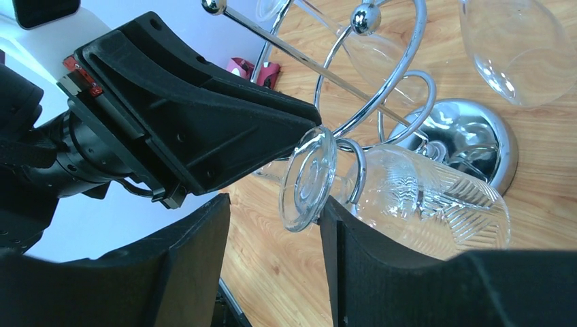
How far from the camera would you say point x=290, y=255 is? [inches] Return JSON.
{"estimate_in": 19.8}

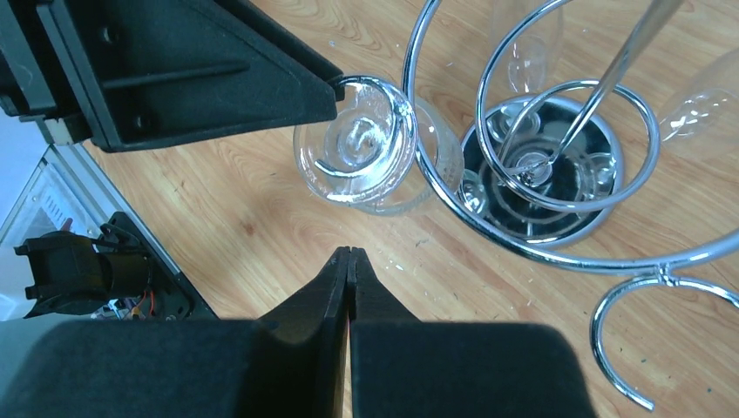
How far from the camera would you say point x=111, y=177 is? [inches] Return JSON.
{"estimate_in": 22.5}

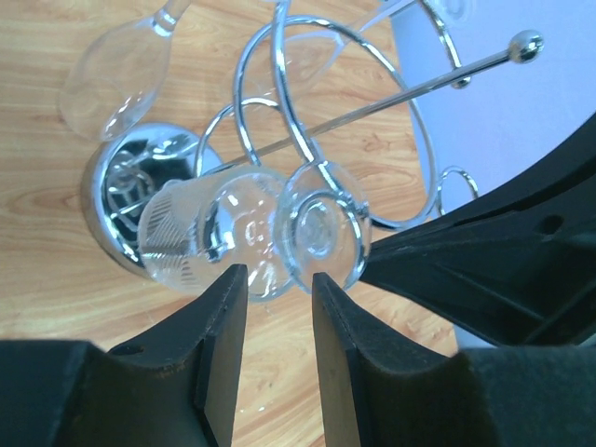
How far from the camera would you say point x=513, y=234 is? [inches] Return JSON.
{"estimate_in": 6.1}

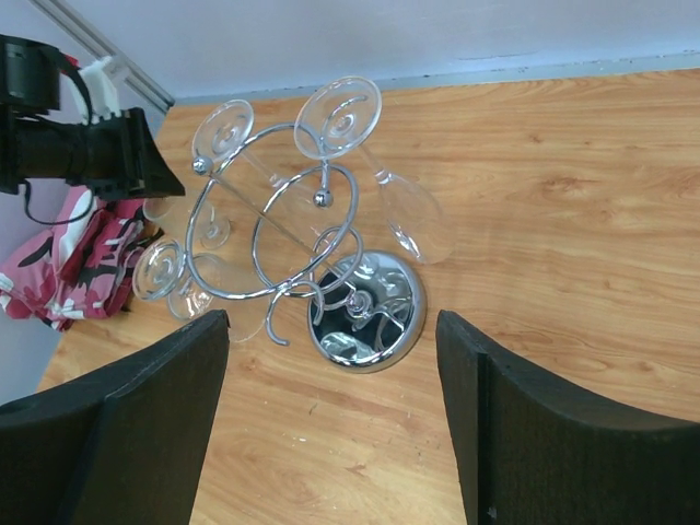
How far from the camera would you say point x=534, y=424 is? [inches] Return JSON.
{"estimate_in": 2.8}

